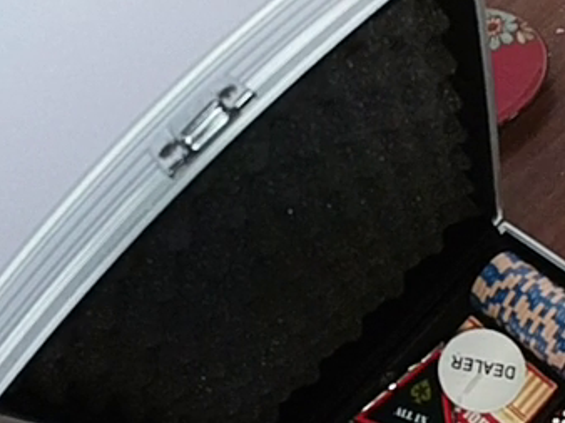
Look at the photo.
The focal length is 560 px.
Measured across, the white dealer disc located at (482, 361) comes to 4.7 cm.
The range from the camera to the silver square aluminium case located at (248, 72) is 14.0 cm.
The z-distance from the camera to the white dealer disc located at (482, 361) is 29.2 cm.
